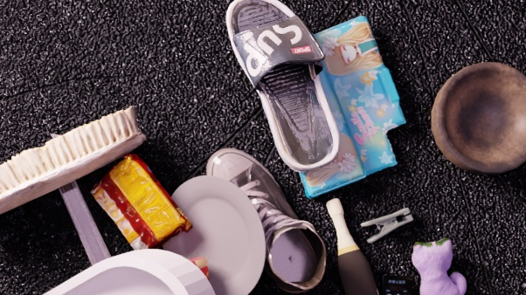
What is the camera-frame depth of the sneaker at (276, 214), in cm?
110.1
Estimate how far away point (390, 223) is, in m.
1.159
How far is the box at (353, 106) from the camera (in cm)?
116.5
